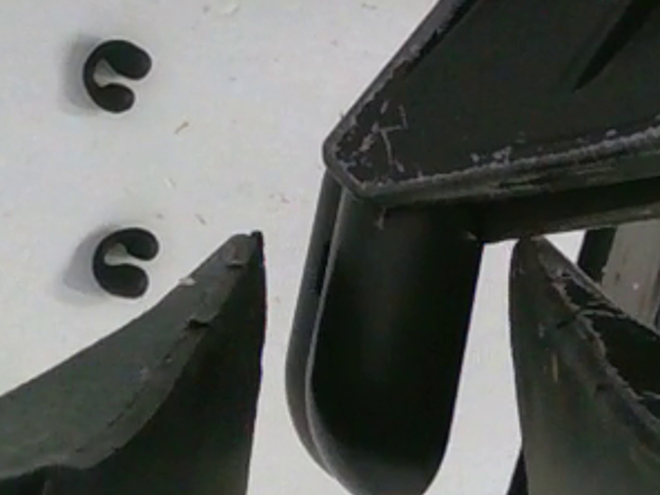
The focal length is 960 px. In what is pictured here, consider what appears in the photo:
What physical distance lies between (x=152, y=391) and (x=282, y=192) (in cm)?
32.7

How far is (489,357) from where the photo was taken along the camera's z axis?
1.615 feet

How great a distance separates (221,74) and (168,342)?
0.304 m

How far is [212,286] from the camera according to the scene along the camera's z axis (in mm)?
122

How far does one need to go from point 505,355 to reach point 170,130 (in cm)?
21.7

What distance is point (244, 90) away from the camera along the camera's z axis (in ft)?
1.316

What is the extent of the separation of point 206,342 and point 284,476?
1.081 feet

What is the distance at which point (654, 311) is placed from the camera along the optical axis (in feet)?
1.850

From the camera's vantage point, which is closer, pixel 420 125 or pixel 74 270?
pixel 420 125

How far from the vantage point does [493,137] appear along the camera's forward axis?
0.120 metres

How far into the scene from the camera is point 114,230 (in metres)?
0.373

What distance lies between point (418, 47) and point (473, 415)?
37.9 cm

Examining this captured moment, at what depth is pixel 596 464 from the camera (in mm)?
89

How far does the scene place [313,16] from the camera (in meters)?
0.418

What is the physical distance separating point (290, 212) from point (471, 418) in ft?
0.490

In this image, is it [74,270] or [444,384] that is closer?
[444,384]

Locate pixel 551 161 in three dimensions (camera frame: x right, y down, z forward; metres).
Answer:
(0.027, -0.011, 0.116)

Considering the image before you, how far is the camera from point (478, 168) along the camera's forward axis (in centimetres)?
12.0

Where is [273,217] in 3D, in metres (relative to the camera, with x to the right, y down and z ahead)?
(-0.023, -0.014, 0.413)

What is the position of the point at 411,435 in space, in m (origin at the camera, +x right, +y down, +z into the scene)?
(0.012, 0.027, 0.142)
